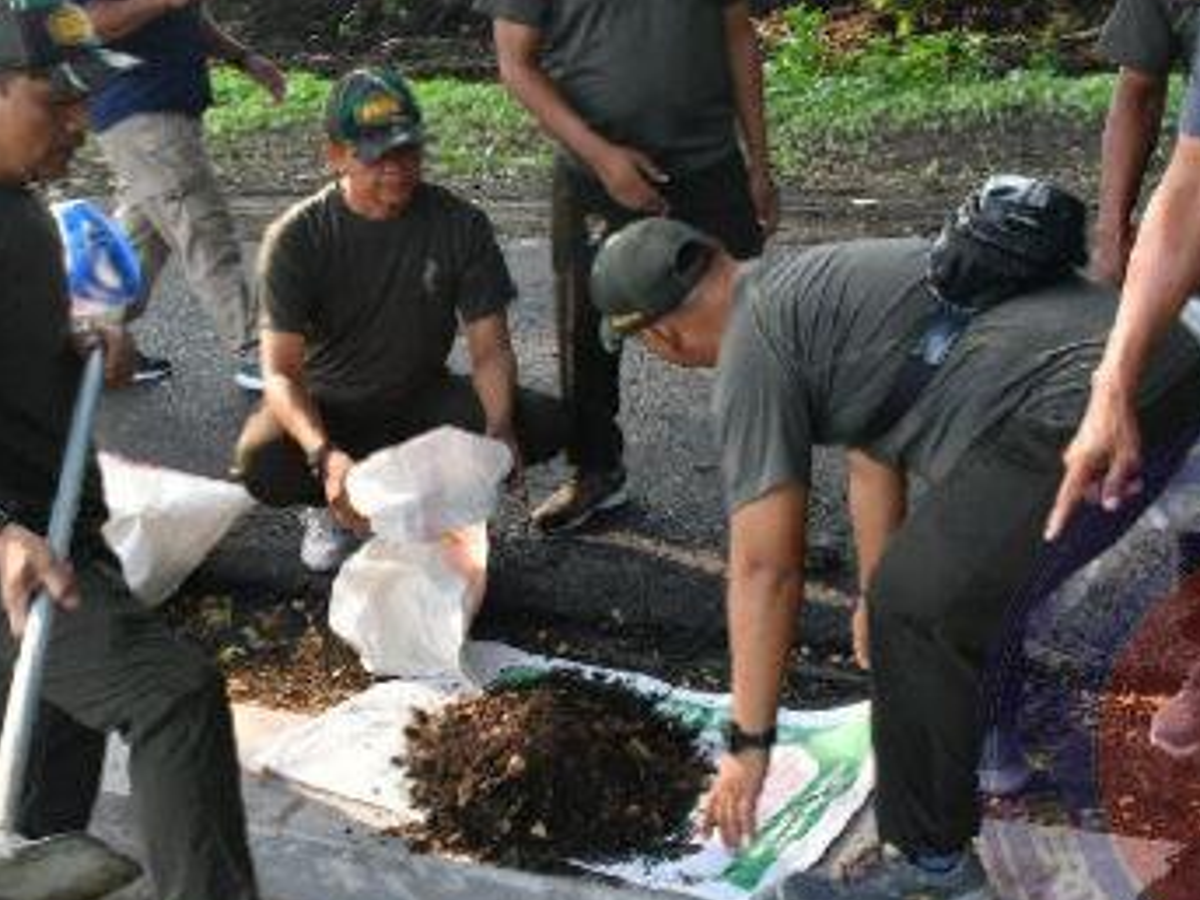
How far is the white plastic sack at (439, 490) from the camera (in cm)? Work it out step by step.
Endpoints: (348, 501), (513, 465)
True size ≈ 38.5 cm
Apparent size = sqrt((513 - 348)^2 + (501 - 465)^2) = 169 px
Focal length ≈ 1940 px
Depth = focal length * true size / apparent size = 1940 * 38.5 / 169 = 442.0 cm
